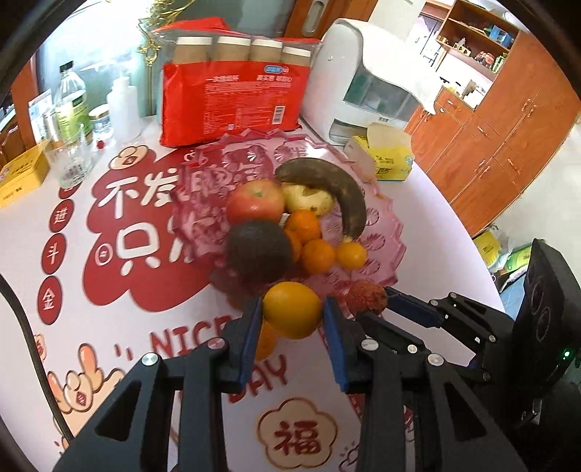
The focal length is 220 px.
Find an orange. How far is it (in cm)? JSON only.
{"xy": [291, 309], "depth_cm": 11.4}
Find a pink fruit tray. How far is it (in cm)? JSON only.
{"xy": [385, 232], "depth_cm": 26.8}
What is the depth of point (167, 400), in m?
0.058
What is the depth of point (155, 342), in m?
0.178
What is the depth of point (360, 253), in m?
0.234
